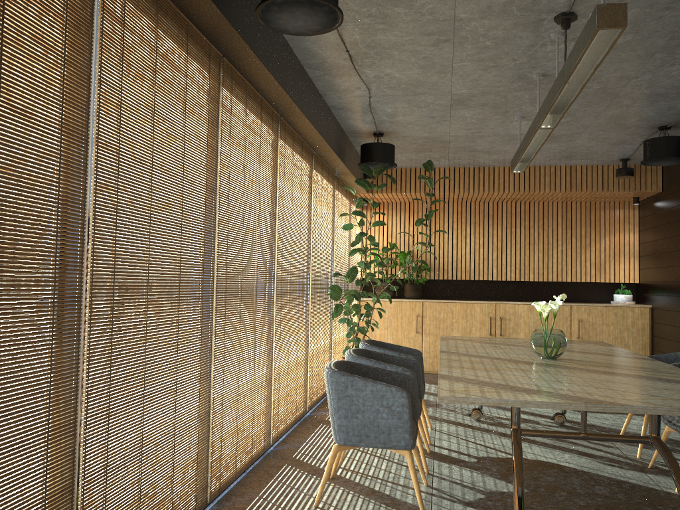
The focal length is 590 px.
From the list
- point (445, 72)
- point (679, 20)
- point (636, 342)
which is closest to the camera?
point (679, 20)

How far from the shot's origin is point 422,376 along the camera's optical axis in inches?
246

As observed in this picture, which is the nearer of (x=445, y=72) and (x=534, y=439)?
(x=445, y=72)

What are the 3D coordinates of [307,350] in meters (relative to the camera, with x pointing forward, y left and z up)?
(6.72, 0.38, -1.10)

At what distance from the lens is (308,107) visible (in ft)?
18.3

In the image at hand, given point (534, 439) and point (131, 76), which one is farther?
point (534, 439)

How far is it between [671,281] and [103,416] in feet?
28.4

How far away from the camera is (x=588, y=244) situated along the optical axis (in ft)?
34.2

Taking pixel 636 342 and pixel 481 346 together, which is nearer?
pixel 481 346

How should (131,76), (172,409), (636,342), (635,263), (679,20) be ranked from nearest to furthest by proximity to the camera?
(131,76)
(172,409)
(679,20)
(636,342)
(635,263)

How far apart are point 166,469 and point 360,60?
3675 mm

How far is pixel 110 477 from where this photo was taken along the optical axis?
9.07 feet

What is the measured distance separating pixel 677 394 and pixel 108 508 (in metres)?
3.09

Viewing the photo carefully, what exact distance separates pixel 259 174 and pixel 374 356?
1.96 m

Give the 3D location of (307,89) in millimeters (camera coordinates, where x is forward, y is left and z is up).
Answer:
(5557, 304, 1564)

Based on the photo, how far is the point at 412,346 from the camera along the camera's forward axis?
33.7ft

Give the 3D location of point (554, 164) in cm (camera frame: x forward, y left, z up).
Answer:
(942, -343, 145)

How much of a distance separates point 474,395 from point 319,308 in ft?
14.1

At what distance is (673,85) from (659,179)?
3.98m

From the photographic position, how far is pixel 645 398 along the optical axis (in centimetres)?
320

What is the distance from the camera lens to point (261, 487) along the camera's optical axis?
4.36m

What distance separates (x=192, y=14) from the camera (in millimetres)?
3424

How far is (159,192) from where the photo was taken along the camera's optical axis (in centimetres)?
319
